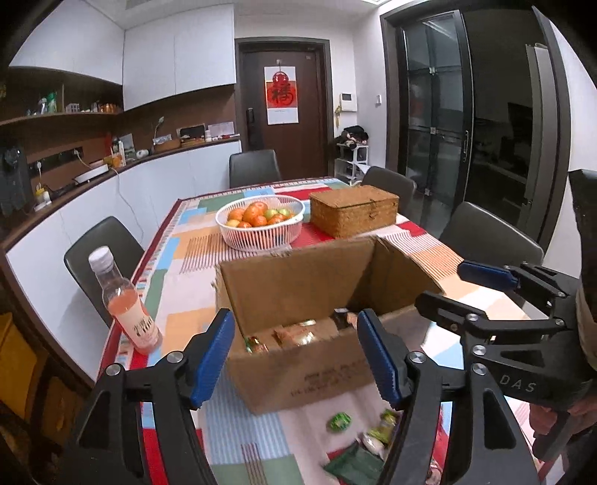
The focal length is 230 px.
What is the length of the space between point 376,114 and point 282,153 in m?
1.08

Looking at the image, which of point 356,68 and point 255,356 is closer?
point 255,356

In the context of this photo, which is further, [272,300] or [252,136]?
[252,136]

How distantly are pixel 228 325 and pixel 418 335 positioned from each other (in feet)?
0.74

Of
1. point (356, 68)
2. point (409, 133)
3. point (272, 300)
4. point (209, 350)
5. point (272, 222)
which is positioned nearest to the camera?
point (209, 350)

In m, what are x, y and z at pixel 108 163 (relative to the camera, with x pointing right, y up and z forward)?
(-1.423, 0.689, 1.202)

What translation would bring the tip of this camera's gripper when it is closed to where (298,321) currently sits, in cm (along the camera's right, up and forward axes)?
(0.5, -7.5, 23.6)

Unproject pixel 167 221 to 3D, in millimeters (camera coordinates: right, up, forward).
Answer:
(-533, 133, 839)

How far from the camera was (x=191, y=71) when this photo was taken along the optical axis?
1.28 meters

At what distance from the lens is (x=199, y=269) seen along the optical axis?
0.53 m

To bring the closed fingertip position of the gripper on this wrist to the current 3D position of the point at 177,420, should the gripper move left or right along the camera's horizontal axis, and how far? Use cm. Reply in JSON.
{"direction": "left", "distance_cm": 3.5}

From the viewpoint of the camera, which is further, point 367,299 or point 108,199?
point 108,199

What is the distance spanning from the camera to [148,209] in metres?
1.64

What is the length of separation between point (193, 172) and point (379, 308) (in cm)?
190.8

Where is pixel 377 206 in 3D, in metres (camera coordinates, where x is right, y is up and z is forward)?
(0.238, 0.139, 0.634)

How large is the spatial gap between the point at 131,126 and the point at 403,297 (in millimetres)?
2517

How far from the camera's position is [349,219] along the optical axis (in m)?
0.61

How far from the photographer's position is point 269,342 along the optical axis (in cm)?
33.7

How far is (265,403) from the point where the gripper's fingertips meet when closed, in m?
0.17

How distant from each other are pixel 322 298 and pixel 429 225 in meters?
1.72

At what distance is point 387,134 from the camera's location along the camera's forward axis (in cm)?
173.1

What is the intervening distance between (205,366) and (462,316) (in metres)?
0.13

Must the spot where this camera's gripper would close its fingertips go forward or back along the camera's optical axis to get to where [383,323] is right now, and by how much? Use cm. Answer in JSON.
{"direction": "forward", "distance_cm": 5.9}

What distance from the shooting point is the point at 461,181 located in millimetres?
1207

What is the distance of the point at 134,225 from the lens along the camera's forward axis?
1363 mm

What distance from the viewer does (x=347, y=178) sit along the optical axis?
2215 mm

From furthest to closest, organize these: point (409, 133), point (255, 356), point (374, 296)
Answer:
1. point (409, 133)
2. point (374, 296)
3. point (255, 356)
